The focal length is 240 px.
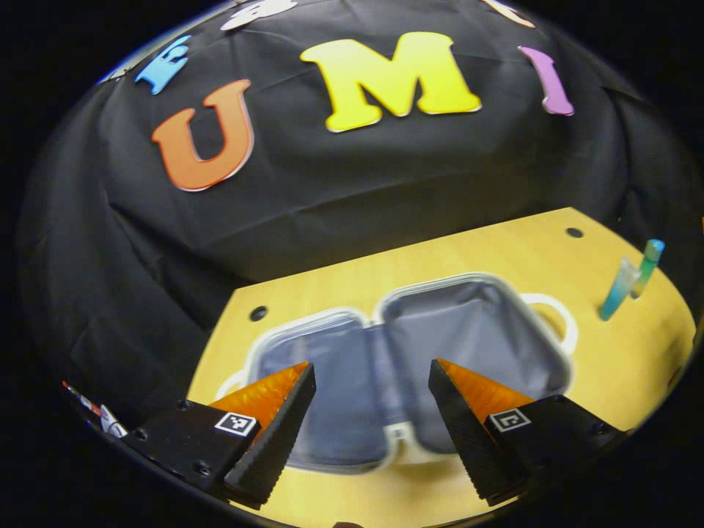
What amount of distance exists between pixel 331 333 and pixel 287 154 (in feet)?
1.295

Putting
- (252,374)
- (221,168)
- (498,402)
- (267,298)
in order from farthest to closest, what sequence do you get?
(267,298) > (221,168) > (252,374) > (498,402)

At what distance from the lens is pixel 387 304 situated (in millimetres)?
350

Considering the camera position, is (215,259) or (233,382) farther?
(215,259)

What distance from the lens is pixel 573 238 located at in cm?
40.9

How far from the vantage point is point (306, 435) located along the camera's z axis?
212 millimetres

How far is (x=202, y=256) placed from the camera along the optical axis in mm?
547

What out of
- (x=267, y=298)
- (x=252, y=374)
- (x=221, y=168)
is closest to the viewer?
(x=252, y=374)

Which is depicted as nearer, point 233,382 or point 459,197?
point 233,382

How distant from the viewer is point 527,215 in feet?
1.718

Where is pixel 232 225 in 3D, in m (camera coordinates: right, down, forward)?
(-0.290, -0.104, 0.500)

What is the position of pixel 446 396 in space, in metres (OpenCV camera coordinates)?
(0.050, 0.084, 0.101)

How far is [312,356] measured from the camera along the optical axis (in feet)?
1.046

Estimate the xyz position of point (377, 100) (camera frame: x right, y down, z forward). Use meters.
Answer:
(0.039, -0.363, 0.347)

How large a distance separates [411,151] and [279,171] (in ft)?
0.910

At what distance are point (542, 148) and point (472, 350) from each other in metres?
0.611

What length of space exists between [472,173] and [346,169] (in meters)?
0.289

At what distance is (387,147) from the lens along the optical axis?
0.412 m

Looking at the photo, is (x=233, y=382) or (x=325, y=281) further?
(x=325, y=281)

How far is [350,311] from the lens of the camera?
354mm

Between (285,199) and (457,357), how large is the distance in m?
0.469

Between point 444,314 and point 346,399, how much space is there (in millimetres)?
220

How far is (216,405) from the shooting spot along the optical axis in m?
0.077
